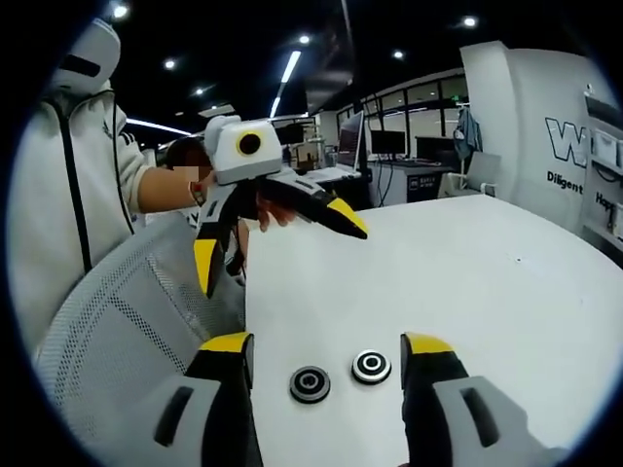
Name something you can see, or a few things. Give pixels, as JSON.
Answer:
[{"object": "wall", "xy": [526, 107]}]

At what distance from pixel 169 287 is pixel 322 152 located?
4.515 m

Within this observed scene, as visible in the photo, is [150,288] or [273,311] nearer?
[150,288]

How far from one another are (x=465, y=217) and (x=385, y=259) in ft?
1.362

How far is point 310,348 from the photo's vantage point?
237mm

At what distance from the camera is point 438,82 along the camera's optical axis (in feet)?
7.761

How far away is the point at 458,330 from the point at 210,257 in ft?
1.026

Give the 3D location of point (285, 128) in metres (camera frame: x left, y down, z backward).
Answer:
(0.615, -1.967, -3.283)

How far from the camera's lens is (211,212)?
18.6 centimetres

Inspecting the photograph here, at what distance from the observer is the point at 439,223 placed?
55.5 centimetres

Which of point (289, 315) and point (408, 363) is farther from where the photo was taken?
point (289, 315)

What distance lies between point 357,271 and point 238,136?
0.306 meters

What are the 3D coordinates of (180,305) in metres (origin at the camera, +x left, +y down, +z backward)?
(0.177, 0.084, -0.208)

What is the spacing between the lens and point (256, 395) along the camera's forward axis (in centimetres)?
17.5

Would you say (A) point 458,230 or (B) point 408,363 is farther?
(A) point 458,230

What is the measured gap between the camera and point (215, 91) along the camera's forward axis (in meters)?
2.916

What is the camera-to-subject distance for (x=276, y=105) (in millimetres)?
4146

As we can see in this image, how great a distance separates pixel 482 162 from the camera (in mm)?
1595
